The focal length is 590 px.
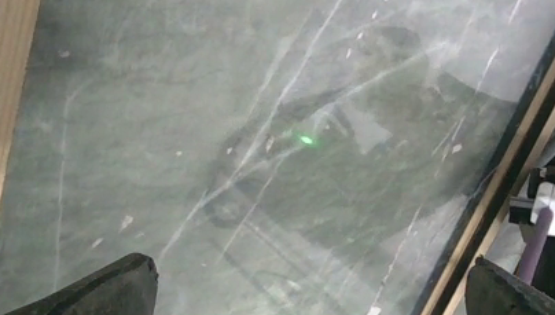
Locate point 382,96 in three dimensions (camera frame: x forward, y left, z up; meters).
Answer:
(0.287, -0.052, 0.029)

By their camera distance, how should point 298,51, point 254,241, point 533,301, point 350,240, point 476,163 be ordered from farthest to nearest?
point 476,163 > point 350,240 > point 254,241 > point 298,51 > point 533,301

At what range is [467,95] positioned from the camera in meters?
0.33

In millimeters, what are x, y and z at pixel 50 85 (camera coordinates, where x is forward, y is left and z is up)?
(192, 70, 22)

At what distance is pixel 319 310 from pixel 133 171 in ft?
0.55

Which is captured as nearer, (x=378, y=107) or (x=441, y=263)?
(x=378, y=107)

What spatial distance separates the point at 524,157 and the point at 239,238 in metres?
0.22

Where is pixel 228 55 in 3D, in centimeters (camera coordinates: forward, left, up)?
(22.5, 1.7, 3.7)

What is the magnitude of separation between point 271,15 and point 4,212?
11.5 cm

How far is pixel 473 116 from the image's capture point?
0.34 meters

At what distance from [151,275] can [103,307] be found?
0.103 ft

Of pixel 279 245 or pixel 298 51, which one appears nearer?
pixel 298 51

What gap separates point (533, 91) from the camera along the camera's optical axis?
14.72 inches

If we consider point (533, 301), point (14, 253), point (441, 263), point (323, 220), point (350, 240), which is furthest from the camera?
point (441, 263)

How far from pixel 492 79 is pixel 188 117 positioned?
7.68 inches

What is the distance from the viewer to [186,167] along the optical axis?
238 mm

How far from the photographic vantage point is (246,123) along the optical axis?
0.24 metres

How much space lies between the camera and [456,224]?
39.9cm

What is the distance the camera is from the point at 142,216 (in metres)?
0.24

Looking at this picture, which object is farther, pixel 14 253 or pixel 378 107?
pixel 378 107

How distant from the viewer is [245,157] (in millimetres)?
254

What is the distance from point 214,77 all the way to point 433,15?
0.12 m

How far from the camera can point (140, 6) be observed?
0.644 feet
